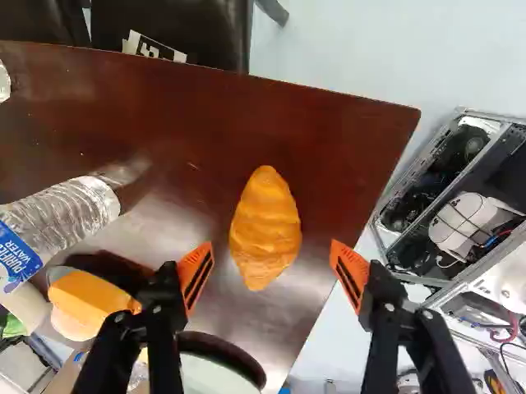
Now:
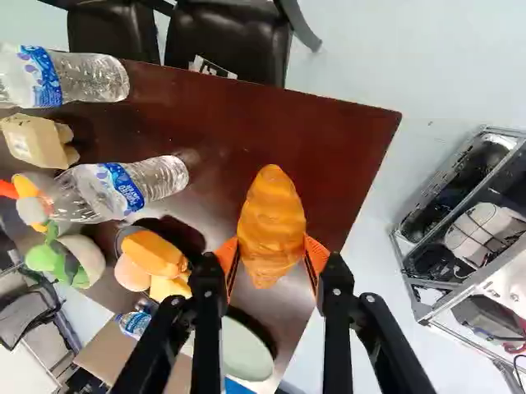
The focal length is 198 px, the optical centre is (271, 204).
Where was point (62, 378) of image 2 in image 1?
out of view
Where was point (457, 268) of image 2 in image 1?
[440, 257]
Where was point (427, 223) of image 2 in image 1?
[407, 212]
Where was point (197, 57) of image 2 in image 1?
[132, 33]
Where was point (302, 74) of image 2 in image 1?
[269, 53]
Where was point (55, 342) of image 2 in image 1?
[29, 361]
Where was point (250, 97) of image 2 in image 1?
[187, 85]
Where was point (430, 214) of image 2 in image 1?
[409, 203]
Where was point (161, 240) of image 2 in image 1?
[100, 283]
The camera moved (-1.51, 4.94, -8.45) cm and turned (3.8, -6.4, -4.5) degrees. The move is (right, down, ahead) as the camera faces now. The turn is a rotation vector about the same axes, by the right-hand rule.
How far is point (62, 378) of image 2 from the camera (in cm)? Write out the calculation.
Same point in image 1: out of view, so can't triangulate
Depth by eye ≈ 393.8 cm
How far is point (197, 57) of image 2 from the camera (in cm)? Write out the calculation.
Same point in image 1: (132, 33)
Lens distortion: too large to triangulate
Depth by eye ≈ 55.8 cm
